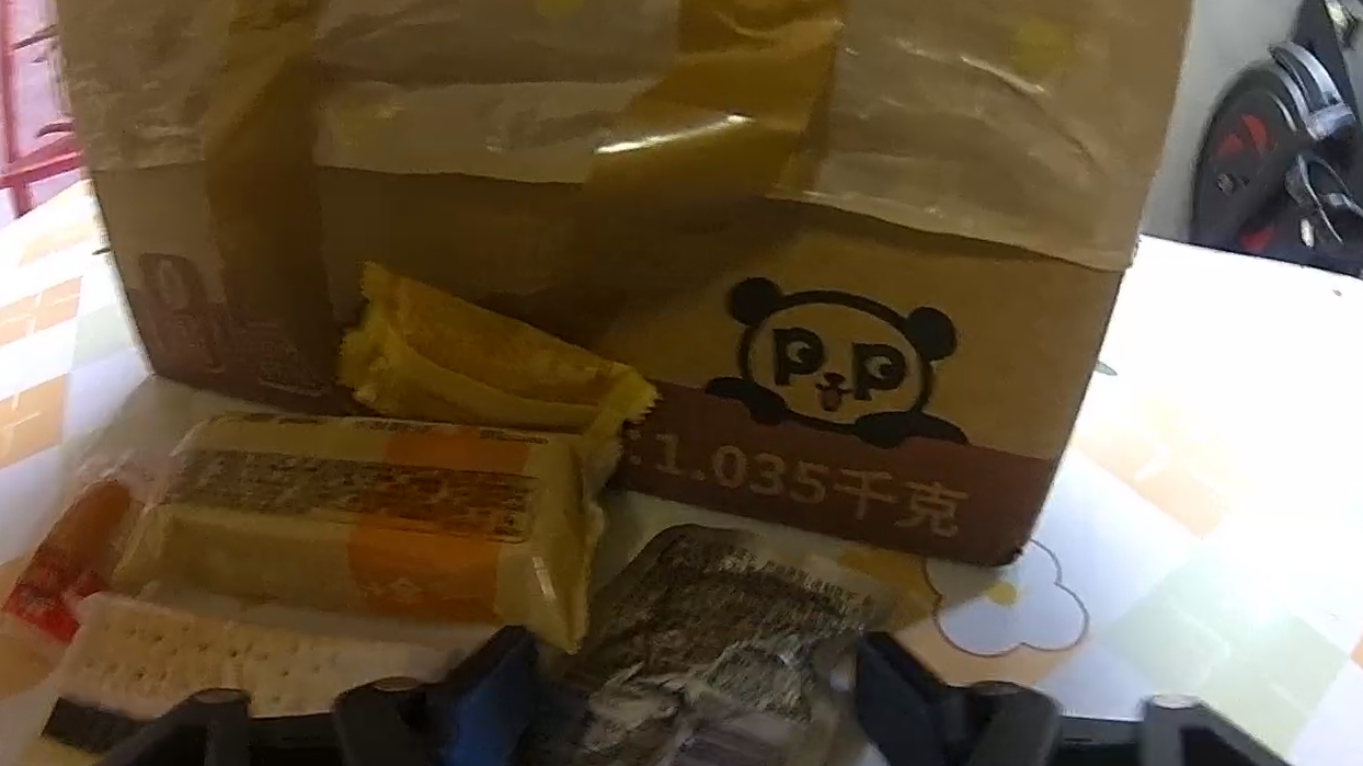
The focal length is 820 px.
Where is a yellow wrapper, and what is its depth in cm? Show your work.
Pixel: (489, 372)
Edges: (355, 328), (617, 434)
Size in the image = √((617 - 355)² + (434 - 328)²) = 283 px
Physical size ≈ 6.8 cm
Depth = focal length × physical size / size in the image = 820 × 6.8 / 283 = 19.7 cm
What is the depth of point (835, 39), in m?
0.129
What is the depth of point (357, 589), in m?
0.167
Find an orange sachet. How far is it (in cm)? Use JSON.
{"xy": [67, 558], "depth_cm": 17.5}
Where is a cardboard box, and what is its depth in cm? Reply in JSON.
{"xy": [587, 54], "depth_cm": 14.4}
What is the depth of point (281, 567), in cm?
16.9
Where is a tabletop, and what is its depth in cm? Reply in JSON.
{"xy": [1299, 492], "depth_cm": 21.8}
